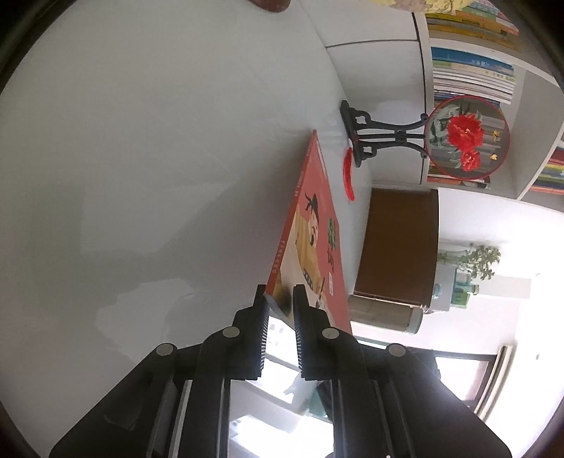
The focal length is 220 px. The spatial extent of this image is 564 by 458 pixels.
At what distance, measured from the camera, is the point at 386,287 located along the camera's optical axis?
553 mm

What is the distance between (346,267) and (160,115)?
0.446m

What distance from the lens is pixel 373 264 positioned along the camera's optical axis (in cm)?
59.2

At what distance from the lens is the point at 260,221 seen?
0.183m

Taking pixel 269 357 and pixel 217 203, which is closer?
pixel 217 203

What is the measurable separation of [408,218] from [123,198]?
702 mm

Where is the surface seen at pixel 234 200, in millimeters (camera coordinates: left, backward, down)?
(33, -153, -24)

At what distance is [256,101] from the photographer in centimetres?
15.7

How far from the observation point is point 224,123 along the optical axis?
0.133 m

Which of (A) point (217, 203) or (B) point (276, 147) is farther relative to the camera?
(B) point (276, 147)

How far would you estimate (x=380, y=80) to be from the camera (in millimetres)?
306

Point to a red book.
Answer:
(310, 225)

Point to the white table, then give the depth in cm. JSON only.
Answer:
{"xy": [140, 158], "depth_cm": 8.9}

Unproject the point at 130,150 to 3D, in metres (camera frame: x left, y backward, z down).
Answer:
(0.074, -0.083, -0.042)

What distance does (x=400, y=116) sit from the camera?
1.215 ft

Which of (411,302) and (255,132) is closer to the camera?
(255,132)

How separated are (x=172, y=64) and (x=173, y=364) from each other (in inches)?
6.04

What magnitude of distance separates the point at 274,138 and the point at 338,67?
285mm

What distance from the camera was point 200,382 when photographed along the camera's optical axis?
0.052 meters
